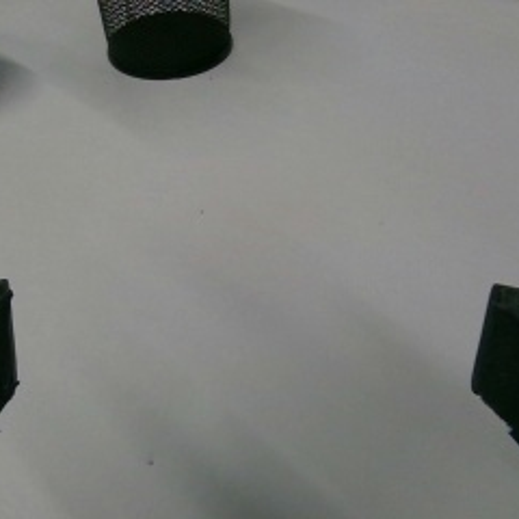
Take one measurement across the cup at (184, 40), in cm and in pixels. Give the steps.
True size ≈ 7.9 cm
Edge pixels: (107, 40), (232, 40)
Apparent size = 232 - 107 = 125 px
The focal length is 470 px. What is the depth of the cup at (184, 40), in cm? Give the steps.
Distance from the camera = focal length * true size / apparent size = 470 * 7.9 / 125 = 29.7 cm
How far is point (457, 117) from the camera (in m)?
0.240
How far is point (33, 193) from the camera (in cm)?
23.2
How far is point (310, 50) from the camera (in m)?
0.295
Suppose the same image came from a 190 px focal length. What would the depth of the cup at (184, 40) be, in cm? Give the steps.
Distance from the camera = focal length * true size / apparent size = 190 * 7.9 / 125 = 12.0 cm
